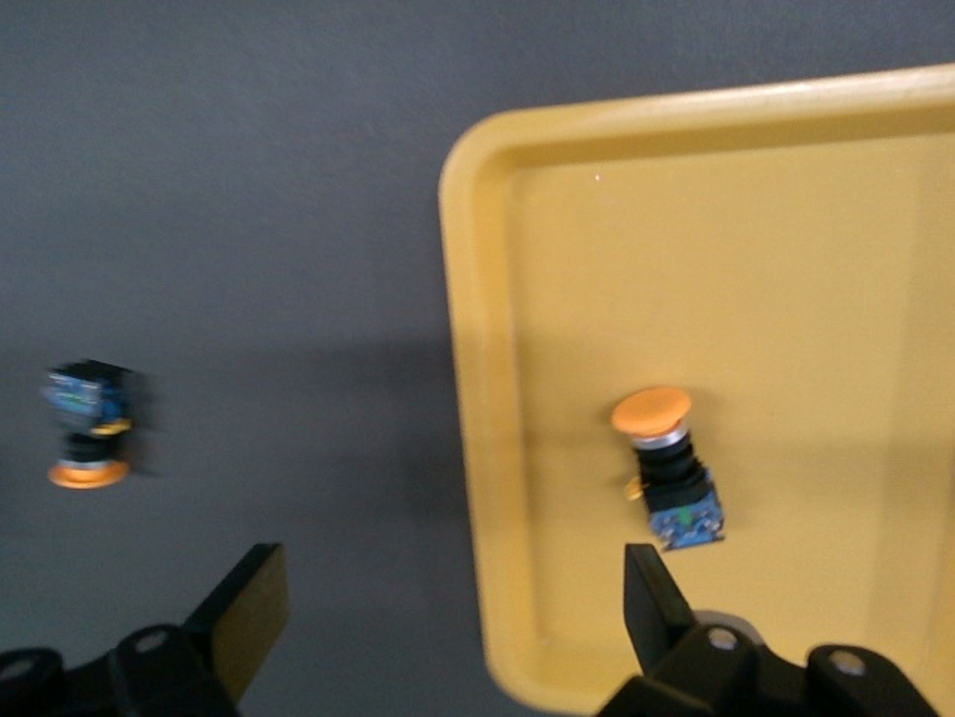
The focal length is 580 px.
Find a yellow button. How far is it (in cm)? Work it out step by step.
Location: (648, 414)
Edge pixels: (614, 412), (687, 412)
Span in the image = 687 - 614 = 73 px
Physical span ≈ 3.5 cm
Depth = focal length × physical span / span in the image = 580 × 3.5 / 73 = 27.8 cm
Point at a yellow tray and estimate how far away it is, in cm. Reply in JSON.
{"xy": [743, 247], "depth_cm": 27.4}
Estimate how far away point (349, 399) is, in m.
0.348
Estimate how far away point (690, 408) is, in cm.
30.2
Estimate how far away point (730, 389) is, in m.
0.294
